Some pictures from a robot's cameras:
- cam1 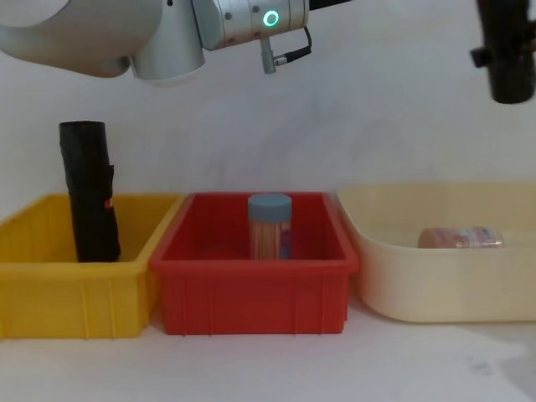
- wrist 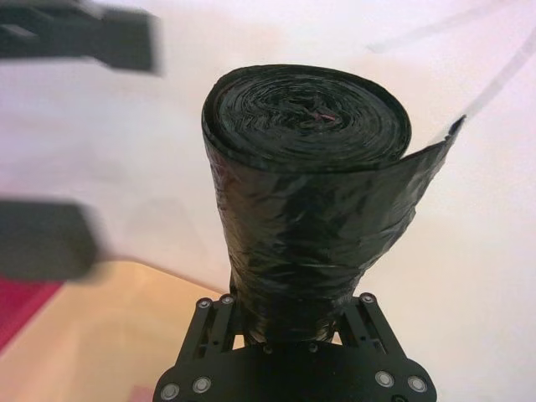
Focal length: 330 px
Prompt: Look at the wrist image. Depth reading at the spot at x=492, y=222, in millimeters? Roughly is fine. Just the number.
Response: 243

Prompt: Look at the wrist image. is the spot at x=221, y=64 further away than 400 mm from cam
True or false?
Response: false

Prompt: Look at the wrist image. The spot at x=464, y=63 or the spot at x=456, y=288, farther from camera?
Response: spot at x=456, y=288

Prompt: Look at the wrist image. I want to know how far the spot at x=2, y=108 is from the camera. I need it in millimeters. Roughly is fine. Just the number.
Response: 270

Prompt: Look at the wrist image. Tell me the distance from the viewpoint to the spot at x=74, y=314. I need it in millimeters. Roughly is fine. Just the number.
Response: 318

